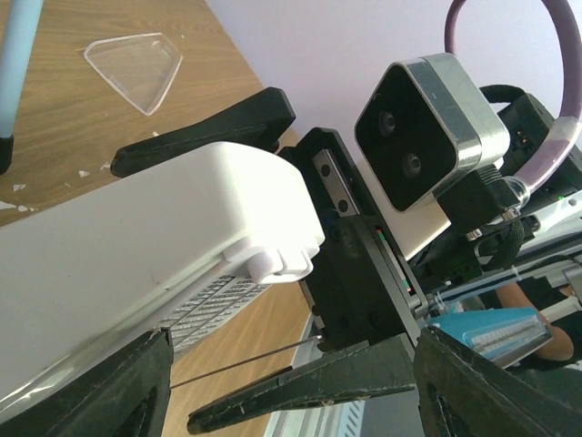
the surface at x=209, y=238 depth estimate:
80 millimetres
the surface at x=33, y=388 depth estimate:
85 millimetres
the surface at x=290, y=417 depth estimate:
335 millimetres
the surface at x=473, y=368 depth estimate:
69 millimetres
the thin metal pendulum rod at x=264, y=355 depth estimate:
343 millimetres
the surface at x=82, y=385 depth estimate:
65 millimetres
